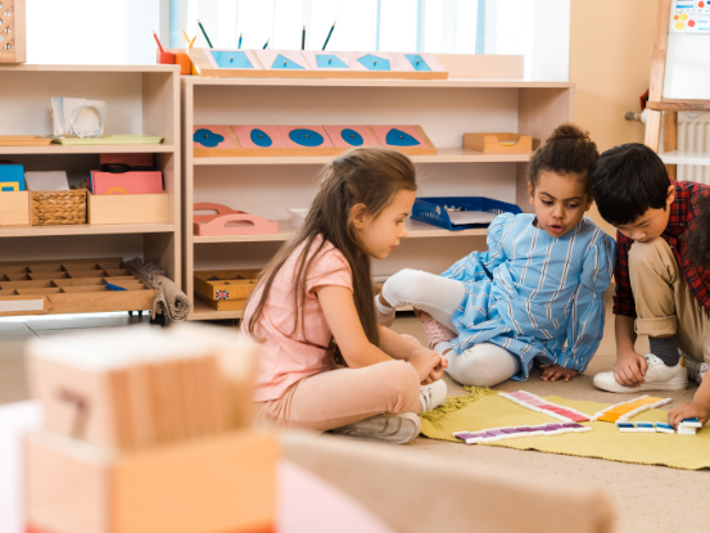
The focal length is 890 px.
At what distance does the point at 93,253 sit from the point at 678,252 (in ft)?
5.95

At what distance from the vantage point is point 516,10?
131 inches

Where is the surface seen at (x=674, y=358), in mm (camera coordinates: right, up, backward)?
(742, -214, -2047)

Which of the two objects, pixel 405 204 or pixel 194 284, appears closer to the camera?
pixel 405 204

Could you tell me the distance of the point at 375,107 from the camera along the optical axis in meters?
3.08

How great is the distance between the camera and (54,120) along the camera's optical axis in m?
2.54

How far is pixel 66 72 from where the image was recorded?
2757 millimetres

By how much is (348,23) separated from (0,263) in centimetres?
141

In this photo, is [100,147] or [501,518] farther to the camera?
[100,147]

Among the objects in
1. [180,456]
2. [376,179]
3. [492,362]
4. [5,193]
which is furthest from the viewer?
[5,193]

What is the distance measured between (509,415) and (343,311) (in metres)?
0.48

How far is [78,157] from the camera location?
281cm

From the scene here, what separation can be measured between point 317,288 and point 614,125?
1.88 meters

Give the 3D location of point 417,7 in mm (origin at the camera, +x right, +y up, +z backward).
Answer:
(227, 935, -3191)

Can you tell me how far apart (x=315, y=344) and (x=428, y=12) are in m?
1.92

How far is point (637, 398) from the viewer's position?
1929 millimetres

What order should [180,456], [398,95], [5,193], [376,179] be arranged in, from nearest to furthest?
[180,456] < [376,179] < [5,193] < [398,95]

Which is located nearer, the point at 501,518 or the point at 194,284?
the point at 501,518

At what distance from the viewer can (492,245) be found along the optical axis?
231cm

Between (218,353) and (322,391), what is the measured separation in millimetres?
1210

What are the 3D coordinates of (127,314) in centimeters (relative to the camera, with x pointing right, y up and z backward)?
(-73, -15, -284)

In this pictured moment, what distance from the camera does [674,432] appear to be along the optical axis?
169cm

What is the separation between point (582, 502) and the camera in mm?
445
